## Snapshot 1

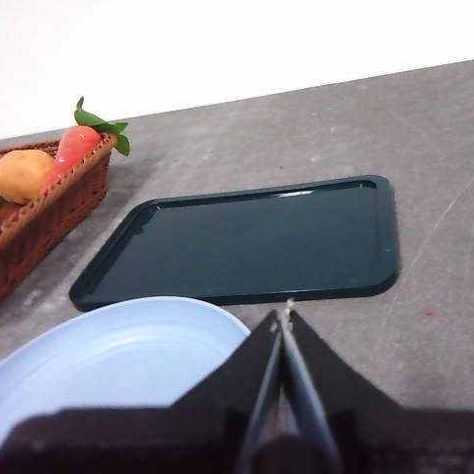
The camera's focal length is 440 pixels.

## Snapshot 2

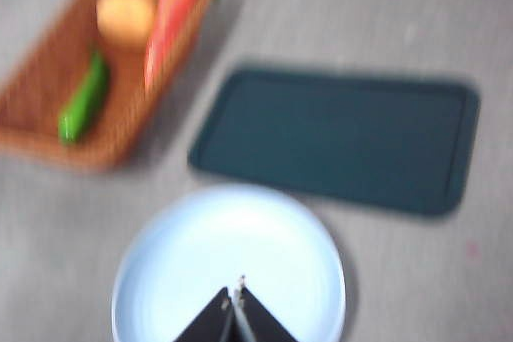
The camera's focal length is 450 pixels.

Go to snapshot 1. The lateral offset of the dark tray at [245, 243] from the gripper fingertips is 1.3 inches to the left.
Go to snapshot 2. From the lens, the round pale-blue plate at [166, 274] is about 16.7 inches away.
